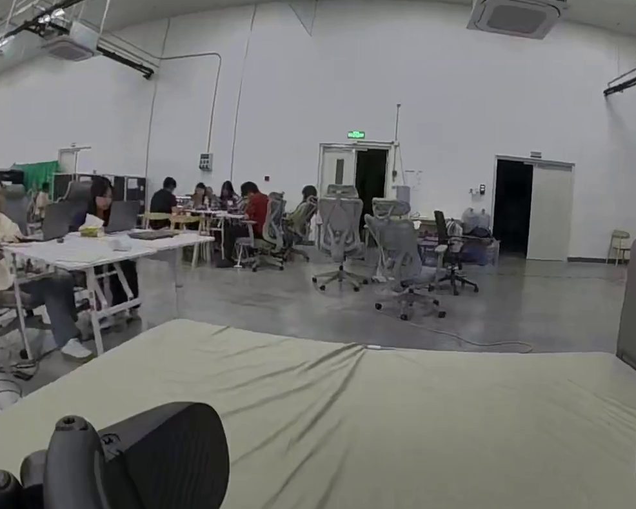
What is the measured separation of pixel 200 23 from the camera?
758.5cm

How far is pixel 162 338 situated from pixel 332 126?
640.1cm

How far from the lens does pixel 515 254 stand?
21.982ft

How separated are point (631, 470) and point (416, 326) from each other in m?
2.53

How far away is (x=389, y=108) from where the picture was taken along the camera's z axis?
6763 millimetres

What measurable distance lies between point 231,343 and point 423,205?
6050 mm

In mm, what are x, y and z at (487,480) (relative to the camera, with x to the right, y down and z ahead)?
(329, 510, 648)

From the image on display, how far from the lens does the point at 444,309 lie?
351.8cm

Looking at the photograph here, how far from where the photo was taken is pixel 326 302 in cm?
378.3

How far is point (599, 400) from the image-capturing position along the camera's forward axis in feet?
2.78

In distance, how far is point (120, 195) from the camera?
7.82 m

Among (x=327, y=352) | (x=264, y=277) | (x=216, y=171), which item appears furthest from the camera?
(x=216, y=171)

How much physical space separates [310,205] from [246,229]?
3.817ft

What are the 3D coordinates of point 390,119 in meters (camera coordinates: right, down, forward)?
(1.336, -2.667, 6.789)

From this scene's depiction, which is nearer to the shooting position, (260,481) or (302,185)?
(260,481)

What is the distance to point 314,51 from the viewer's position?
698.8 centimetres

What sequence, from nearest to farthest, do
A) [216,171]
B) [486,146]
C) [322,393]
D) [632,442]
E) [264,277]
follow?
[632,442]
[322,393]
[264,277]
[486,146]
[216,171]

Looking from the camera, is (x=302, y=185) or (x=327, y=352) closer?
(x=327, y=352)

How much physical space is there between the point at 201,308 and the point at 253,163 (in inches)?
189.12

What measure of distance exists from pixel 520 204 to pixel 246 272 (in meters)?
5.40

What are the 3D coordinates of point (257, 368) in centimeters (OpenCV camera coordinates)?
(-22.6, 38.8, 125.1)

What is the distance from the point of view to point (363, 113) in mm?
6916
